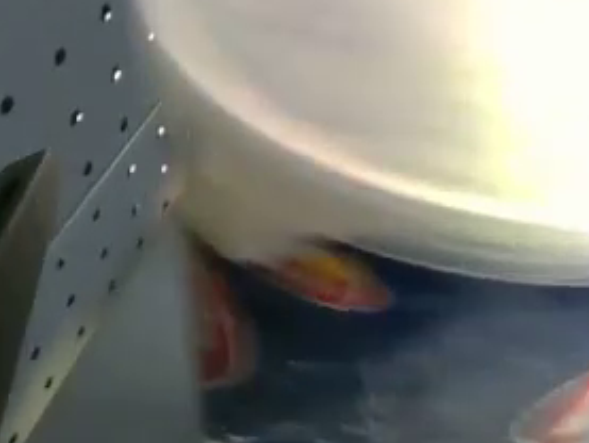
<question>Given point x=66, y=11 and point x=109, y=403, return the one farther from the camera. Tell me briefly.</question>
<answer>Of point x=66, y=11 and point x=109, y=403, the more remote from the camera is point x=109, y=403.</answer>
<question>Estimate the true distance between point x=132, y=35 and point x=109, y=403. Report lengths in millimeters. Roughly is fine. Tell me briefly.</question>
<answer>The distance separating point x=132, y=35 and point x=109, y=403 is roughly 136 millimetres.</answer>
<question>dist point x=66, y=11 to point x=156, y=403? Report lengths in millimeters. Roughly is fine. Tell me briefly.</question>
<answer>The Euclidean distance from point x=66, y=11 to point x=156, y=403 measures 140 millimetres.</answer>
